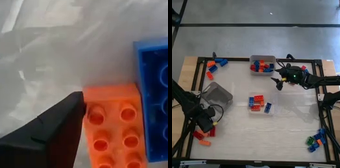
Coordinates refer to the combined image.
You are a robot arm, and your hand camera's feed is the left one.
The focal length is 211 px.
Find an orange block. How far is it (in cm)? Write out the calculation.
Location: (114, 136)
Opposite edges: (86, 136), (143, 131)
Span in the image = √((143 - 86)² + (136 - 131)²) = 57 px
Physical span ≈ 3.0 cm
Depth = focal length × physical span / span in the image = 211 × 3.0 / 57 = 11.1 cm
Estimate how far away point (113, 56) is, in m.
0.114
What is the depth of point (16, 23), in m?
0.109
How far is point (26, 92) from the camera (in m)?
0.121
